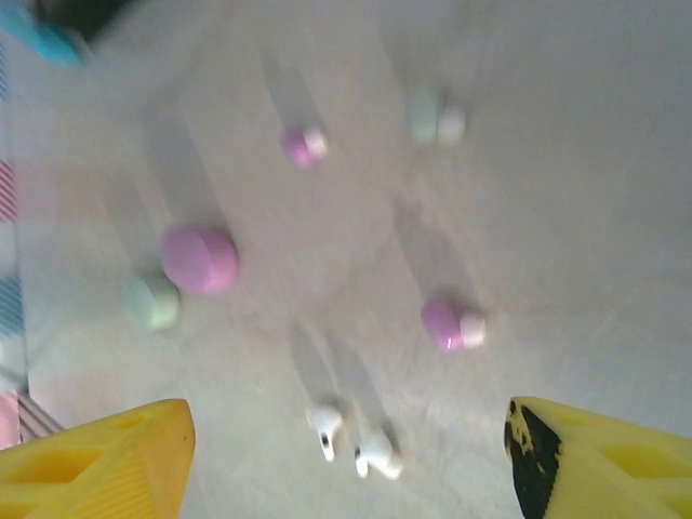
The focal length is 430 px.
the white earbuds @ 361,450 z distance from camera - 21.7 centimetres
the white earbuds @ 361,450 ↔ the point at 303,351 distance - 6.3 centimetres
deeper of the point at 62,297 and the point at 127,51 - the point at 62,297
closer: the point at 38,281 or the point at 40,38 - the point at 40,38
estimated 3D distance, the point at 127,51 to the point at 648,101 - 37.2 centimetres
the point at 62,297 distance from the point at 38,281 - 8.3 centimetres
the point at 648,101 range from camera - 13.8 centimetres
